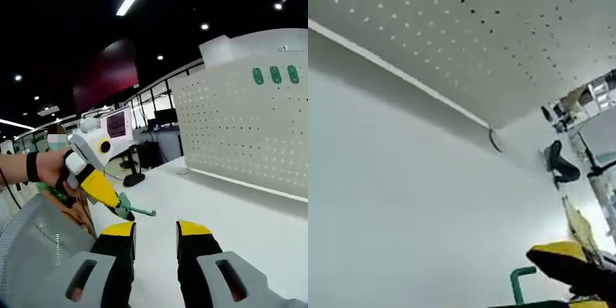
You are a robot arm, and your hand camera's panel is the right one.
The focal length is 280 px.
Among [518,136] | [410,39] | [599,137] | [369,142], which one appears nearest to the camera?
[369,142]

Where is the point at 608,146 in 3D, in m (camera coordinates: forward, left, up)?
(4.783, -2.795, 0.196)

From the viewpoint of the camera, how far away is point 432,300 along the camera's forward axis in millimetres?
253

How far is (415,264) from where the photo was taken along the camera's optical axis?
0.869ft

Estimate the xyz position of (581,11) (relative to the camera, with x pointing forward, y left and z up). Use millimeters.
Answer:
(375, -178, 239)

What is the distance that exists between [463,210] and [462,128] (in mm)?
187

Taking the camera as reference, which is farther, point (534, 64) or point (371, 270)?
point (534, 64)

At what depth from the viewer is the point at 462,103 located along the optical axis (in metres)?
0.54

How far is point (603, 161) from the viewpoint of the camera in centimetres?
203.5

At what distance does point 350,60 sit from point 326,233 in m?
0.23

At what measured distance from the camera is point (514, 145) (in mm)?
749

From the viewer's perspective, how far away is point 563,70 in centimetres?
50.9

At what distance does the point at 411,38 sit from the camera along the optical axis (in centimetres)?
37.0

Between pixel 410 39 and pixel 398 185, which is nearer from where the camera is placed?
pixel 398 185

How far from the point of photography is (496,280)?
36.1cm

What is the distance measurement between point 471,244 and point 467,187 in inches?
3.94

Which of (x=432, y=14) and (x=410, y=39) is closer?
(x=432, y=14)

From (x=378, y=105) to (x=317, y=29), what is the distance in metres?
0.14

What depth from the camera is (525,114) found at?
622 mm

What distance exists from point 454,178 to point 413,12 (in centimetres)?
24.7

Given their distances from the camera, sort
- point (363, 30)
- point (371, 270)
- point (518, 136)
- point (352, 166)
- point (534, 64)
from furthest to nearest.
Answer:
point (518, 136)
point (534, 64)
point (363, 30)
point (352, 166)
point (371, 270)

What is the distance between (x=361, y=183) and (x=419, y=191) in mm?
87

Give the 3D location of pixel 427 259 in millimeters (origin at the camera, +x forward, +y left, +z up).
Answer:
(282, 40, -111)
